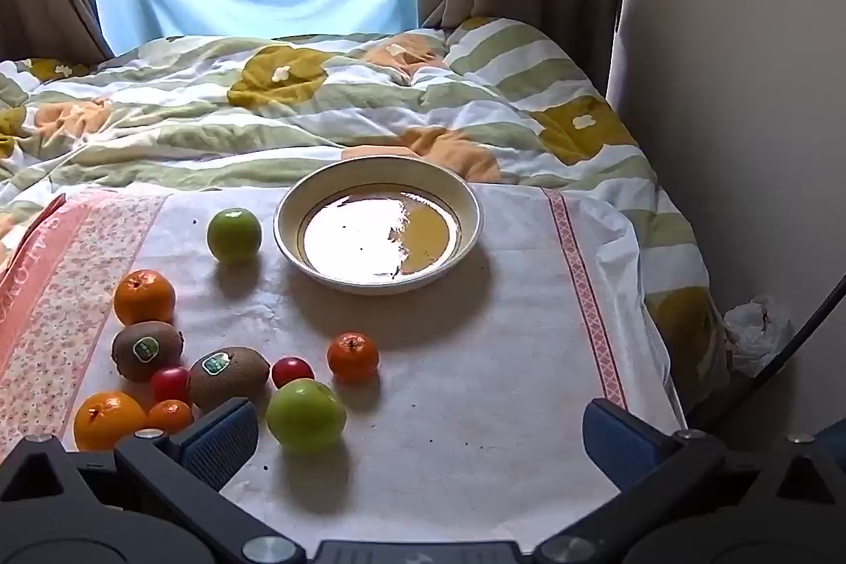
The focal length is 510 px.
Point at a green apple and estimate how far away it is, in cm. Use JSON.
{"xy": [305, 415], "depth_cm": 32.7}
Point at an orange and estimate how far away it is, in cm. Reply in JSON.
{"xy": [104, 418], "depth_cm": 30.9}
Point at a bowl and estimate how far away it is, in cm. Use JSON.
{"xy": [369, 225], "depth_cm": 51.9}
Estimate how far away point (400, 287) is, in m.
0.43
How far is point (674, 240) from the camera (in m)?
0.73
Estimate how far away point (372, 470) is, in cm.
34.4
